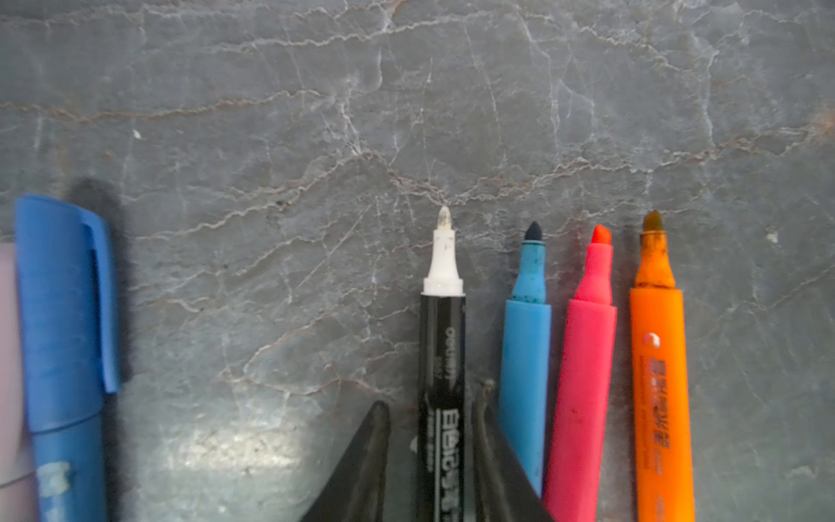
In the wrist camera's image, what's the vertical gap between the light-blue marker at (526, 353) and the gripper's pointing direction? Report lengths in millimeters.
Up by 22 mm.
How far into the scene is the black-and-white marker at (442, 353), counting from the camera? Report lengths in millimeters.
88 mm.
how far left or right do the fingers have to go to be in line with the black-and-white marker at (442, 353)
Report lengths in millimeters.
Right by 5 mm.
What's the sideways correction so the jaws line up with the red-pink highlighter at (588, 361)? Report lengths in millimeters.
Right by 52 mm.
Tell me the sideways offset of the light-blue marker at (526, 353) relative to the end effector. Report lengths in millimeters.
Right by 31 mm.
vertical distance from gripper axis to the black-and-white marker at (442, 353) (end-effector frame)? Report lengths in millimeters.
Up by 24 mm.
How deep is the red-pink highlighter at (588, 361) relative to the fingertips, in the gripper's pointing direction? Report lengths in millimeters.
8 mm.
